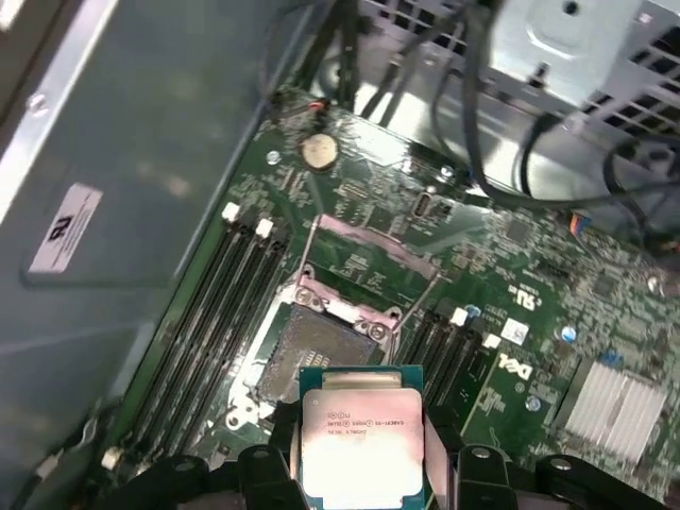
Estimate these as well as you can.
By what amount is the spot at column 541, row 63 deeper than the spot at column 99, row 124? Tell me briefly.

4.5 centimetres.

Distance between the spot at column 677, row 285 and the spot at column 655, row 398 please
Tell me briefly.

~6.7 centimetres

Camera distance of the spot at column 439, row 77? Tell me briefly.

Close to 26.2 centimetres.

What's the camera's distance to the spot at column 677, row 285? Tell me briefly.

It's roughly 24.1 centimetres from the lens.

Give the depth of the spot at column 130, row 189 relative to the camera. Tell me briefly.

Approximately 15.8 centimetres.

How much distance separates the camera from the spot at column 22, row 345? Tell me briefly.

About 13.8 centimetres.

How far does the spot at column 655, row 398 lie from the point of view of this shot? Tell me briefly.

It's roughly 23.1 centimetres from the lens.

